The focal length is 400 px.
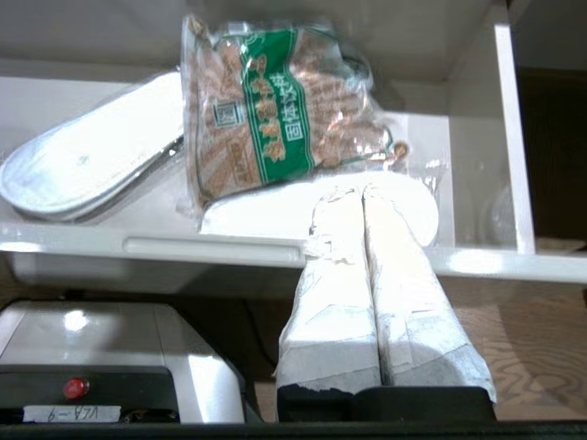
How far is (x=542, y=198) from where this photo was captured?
0.906m

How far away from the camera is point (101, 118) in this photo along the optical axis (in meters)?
0.490

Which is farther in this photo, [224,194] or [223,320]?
[223,320]

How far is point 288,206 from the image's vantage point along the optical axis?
1.490ft

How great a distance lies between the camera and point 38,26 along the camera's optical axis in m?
0.504

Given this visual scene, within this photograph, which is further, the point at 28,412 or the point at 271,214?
the point at 28,412

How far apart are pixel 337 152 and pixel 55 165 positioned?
0.326 metres

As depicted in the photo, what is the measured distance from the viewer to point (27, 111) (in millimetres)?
543

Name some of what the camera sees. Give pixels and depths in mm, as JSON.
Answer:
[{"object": "slot handle", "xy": [208, 246], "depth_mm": 257}, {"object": "green-and-brown snack bag", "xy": [269, 110], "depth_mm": 435}]

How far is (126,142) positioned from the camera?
18.89 inches

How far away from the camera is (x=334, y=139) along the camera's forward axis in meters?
0.471

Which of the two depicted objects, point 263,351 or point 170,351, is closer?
point 170,351

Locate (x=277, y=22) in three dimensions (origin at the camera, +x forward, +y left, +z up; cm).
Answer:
(44.5, 1.7, 22.3)

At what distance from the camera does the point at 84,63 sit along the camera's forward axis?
564 millimetres

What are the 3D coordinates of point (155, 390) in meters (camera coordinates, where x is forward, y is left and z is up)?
(0.566, 0.193, -0.239)

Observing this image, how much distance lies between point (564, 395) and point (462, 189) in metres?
0.698

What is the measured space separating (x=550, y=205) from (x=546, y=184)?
55 mm

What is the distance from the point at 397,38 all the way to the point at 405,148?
128 millimetres
